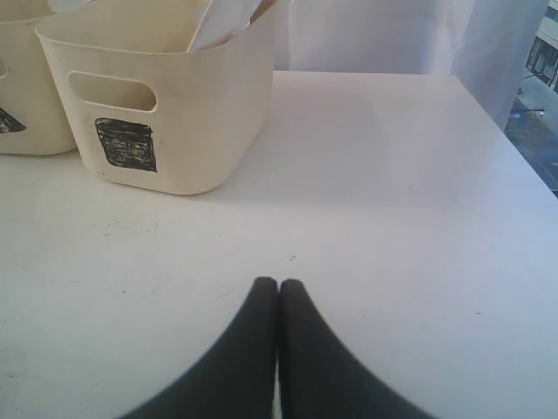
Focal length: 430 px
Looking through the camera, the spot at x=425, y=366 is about 10 inches away.
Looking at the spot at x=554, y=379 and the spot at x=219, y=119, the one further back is the spot at x=219, y=119.
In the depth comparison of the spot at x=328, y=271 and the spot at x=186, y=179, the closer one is the spot at x=328, y=271.
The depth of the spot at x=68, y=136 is 18 inches.
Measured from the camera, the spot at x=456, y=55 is 30 inches away.
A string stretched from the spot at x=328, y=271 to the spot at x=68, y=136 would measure 12 inches.
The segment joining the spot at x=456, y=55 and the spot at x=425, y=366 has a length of 26 inches.
